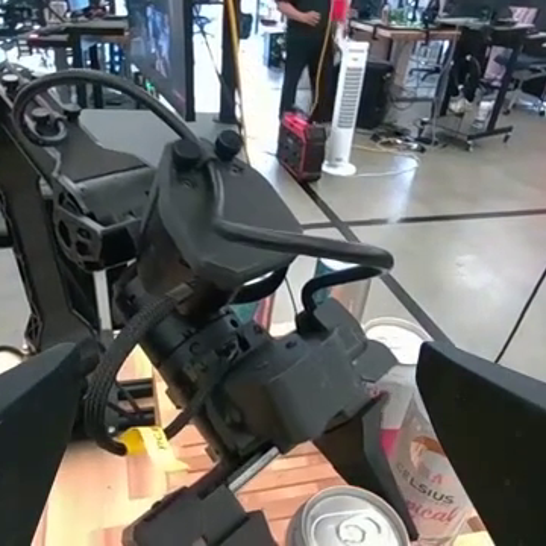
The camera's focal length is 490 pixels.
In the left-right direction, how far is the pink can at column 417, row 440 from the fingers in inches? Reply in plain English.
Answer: The off-center distance of the pink can at column 417, row 440 from the gripper centerline is 4.5 inches to the right.
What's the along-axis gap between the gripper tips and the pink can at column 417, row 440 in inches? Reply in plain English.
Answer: To be level with the pink can at column 417, row 440, the gripper must still advance 5.5 inches.
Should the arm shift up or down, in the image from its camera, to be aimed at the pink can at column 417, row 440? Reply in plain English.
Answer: Pointing the TCP at the pink can at column 417, row 440 means moving it in the image down.
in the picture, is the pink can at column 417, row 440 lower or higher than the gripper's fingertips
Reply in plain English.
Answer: In the picture, the pink can at column 417, row 440 appears lower than the gripper's fingertips.
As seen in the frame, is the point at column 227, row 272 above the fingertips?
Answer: Yes.
